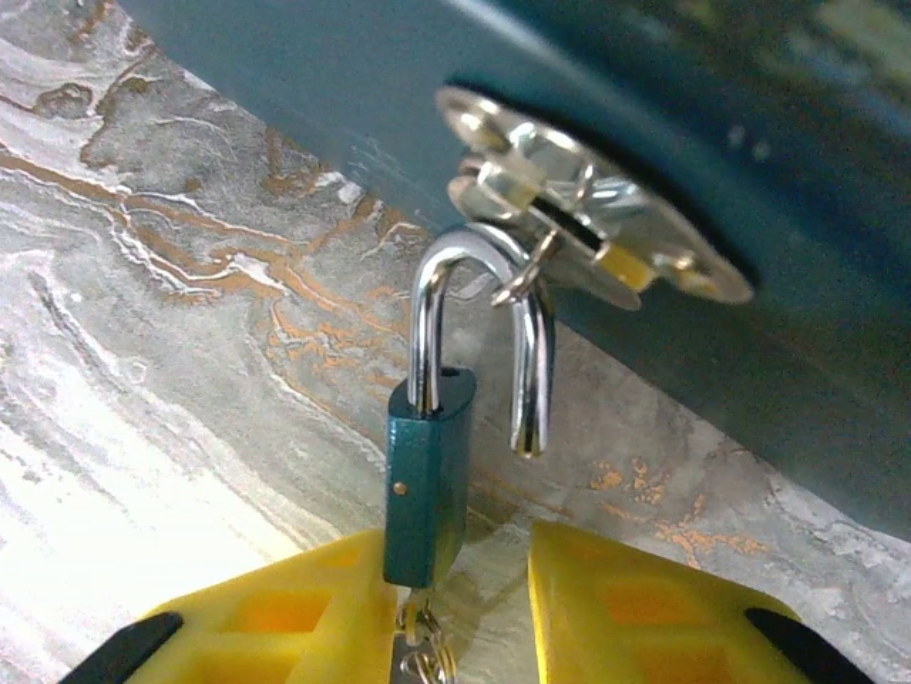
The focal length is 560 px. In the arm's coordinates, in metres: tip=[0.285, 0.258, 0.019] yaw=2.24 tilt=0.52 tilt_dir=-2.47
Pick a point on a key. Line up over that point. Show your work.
Key: at (416, 659)
Where the gripper would land: (463, 553)
Offset right in the image ≈ -0.008 m
Offset up in the image ≈ -0.019 m
Image right, in the arm's axes = (cos(yaw), sin(yaw)) = (cos(2.24), sin(2.24)) = (-0.620, 0.784)
Image up, in the arm's axes = (-sin(yaw), cos(yaw)) = (-0.784, -0.620)
Move = offset right × image right + offset up × image up = -0.008 × (-0.620, 0.784) + (-0.019) × (-0.784, -0.620) = (0.020, 0.006) m
Target = tip + move = (0.285, 0.258) + (0.020, 0.006) = (0.305, 0.264) m
Distance to move = √(0.020² + 0.006²) = 0.021 m
Already lined up (within 0.02 m)? 0.021 ≥ 0.02, so no
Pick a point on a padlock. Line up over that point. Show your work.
Padlock: at (429, 478)
Where the gripper would land: (463, 553)
Offset right in the image ≈ -0.005 m
Offset up in the image ≈ 0.015 m
Image right, in the arm's axes = (cos(yaw), sin(yaw)) = (cos(2.24), sin(2.24)) = (-0.620, 0.784)
Image up, in the arm's axes = (-sin(yaw), cos(yaw)) = (-0.784, -0.620)
Move = offset right × image right + offset up × image up = -0.005 × (-0.620, 0.784) + 0.015 × (-0.784, -0.620) = (-0.009, -0.013) m
Target = tip + move = (0.285, 0.258) + (-0.009, -0.013) = (0.276, 0.245) m
Distance to move = √((-0.009)² + (-0.013)²) = 0.016 m
Already lined up (within 0.02 m)? 0.016 < 0.02, so yes
